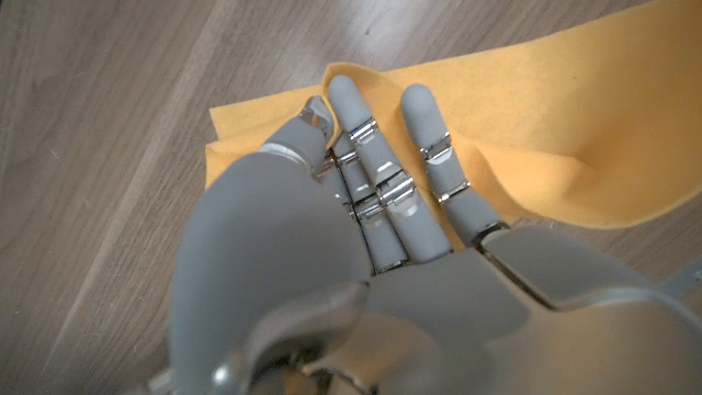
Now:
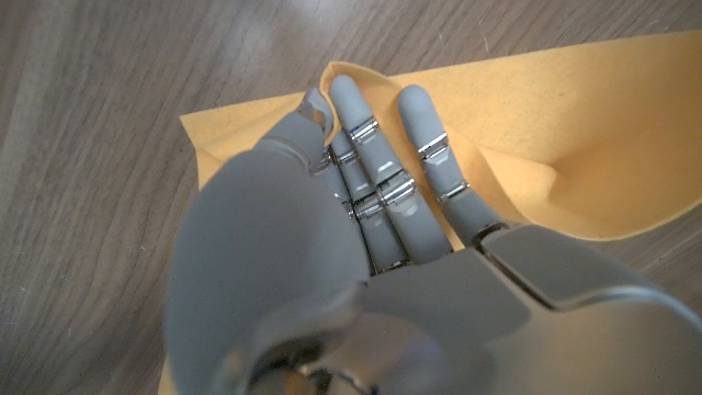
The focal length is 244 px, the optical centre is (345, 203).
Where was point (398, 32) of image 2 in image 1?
hidden
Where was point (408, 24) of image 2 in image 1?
hidden
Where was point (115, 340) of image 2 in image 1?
[168, 362]
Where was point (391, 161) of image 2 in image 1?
moved
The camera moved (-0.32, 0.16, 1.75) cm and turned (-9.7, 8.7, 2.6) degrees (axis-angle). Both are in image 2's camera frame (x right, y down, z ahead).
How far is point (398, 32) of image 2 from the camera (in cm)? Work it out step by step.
Match in image 1: hidden, so can't triangulate
Depth by eye ≈ 13.0 cm
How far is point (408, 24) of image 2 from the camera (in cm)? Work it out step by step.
Match in image 1: hidden, so can't triangulate
Depth by eye ≈ 12.9 cm
